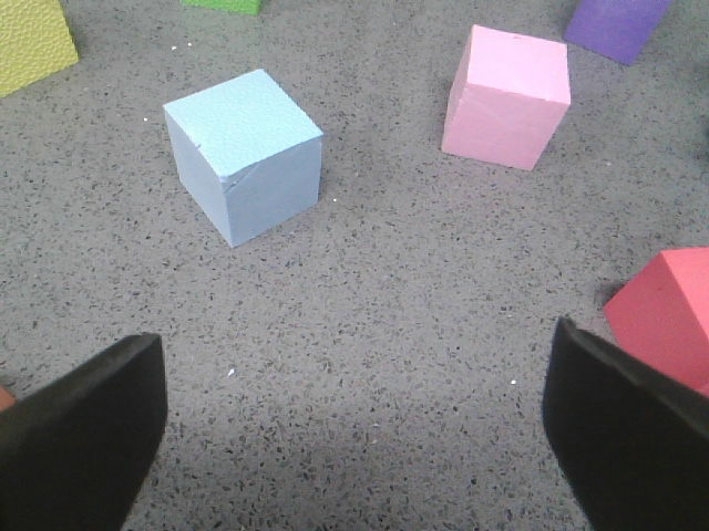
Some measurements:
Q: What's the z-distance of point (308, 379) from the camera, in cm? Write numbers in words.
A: Twenty-seven centimetres.
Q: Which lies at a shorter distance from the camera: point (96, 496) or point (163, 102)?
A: Point (96, 496).
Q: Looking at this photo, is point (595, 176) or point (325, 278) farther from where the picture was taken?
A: Point (595, 176).
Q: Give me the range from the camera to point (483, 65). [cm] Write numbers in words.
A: Thirty-three centimetres.
